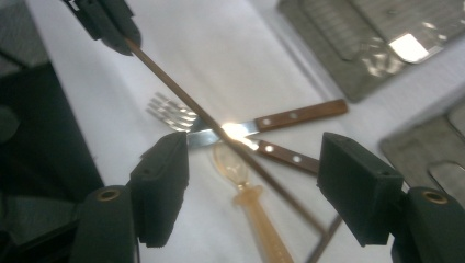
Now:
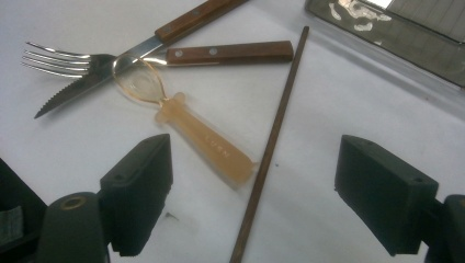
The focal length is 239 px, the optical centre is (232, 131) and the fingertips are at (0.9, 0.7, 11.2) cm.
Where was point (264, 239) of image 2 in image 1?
out of view
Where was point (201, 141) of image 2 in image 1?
[266, 240]
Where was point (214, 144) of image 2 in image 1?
[276, 248]
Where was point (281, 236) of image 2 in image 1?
out of view
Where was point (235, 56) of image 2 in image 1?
[311, 170]
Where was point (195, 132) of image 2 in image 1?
[263, 229]
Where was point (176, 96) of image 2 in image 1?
[255, 188]
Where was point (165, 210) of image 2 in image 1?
out of view
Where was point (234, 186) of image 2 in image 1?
out of view
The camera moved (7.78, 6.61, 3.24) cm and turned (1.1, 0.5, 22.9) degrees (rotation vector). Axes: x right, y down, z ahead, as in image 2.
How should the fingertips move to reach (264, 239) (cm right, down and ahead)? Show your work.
In image 1: out of view, so can't triangulate
Estimated depth ≈ 14.6 cm
Right of the camera = (x - centre x) × depth / focal length = (264 - 232) × 14.6 / 239 = 2.0 cm
Down from the camera = (y - centre y) × depth / focal length = (239 - 131) × 14.6 / 239 = 6.6 cm
From the fingertips = (right, down, depth) - fingertips = (2.0, 6.6, 14.6) - (0.9, 0.7, 11.2) = (1.1, 5.9, 3.4) cm
Between the fingers? no
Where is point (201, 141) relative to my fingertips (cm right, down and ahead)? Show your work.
In image 1: (266, 240)
Lens distortion: small
Without the rotation = (266, 240) rotated by (-1.1, -0.5, -22.9) degrees = (305, 224)
Shift in x = 305 - 201 = 104 px
Pixels from centre = 305 - 232 = 73 px
Depth = (focal length × move right - pixels from centre × move ahead) / shift = (239 × 7.78 - 73 × 3.24) / 104 = (1859.42 - 236.52) / 104 = 1622.9 / 104 = 15.6 cm
Right of the camera = (x - centre x) × depth / focal length = (201 - 232) × 15.6 / 239 = -2.0 cm
Down from the camera = (y - centre y) × depth / focal length = (141 - 131) × 15.6 / 239 = 0.7 cm
From the fingertips = (right, down, depth) - fingertips = (-2.0, 0.7, 15.6) - (0.9, 0.7, 11.2) = (-2.9, 0.0, 4.4) cm
Between the fingers? no
